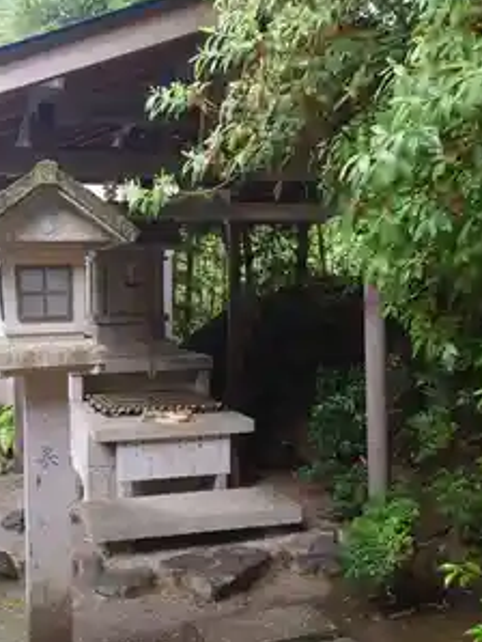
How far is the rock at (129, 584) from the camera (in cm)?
526.6
